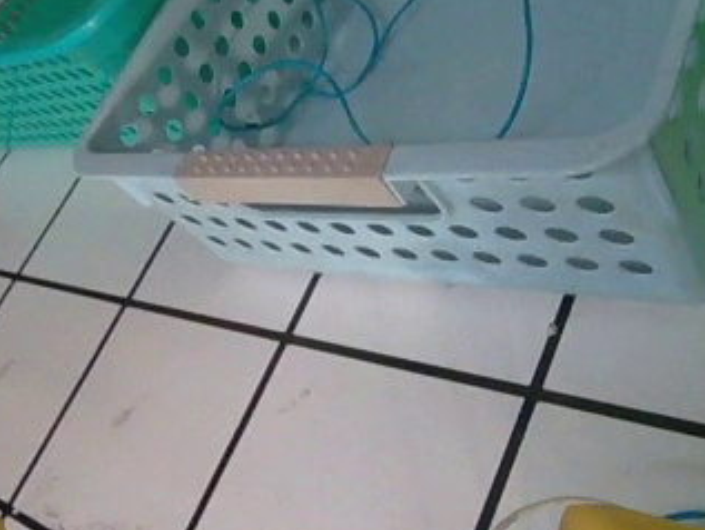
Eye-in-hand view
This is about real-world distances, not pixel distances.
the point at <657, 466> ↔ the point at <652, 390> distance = 2.1 cm.
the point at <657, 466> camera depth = 23.3 cm.
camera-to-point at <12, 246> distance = 47.2 cm.
